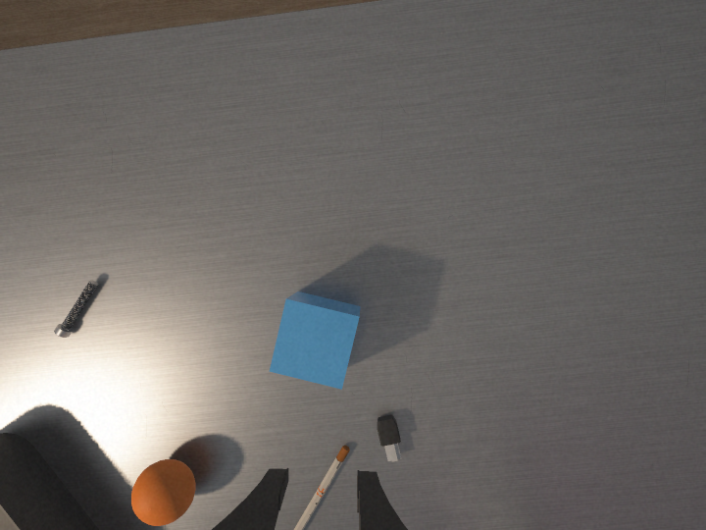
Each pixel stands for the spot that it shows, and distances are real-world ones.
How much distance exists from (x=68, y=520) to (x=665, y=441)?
1.680 ft

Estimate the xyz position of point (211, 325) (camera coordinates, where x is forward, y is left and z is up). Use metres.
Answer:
(0.376, 0.123, -0.052)

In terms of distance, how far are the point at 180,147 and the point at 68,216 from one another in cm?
11.6

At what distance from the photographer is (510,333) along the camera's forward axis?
368 millimetres

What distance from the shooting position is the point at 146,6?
3.237ft

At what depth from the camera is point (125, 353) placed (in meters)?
0.379

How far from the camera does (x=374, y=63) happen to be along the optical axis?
36.3cm

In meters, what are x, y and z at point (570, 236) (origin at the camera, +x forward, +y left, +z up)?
(0.363, -0.182, 0.024)

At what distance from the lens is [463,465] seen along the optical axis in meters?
0.374

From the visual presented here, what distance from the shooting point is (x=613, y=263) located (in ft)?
1.192

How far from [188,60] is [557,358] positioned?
1.322 feet

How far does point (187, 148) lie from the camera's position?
0.371m

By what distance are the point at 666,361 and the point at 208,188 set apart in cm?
41.5

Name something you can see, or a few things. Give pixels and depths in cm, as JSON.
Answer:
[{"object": "block", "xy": [315, 339], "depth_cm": 31.8}, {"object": "ball", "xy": [163, 492], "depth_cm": 33.7}, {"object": "bolt", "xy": [75, 310], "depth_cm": 37.0}, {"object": "plug", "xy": [389, 437], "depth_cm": 36.3}, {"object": "pencil", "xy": [323, 488], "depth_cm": 37.2}]

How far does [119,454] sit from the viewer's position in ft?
1.257
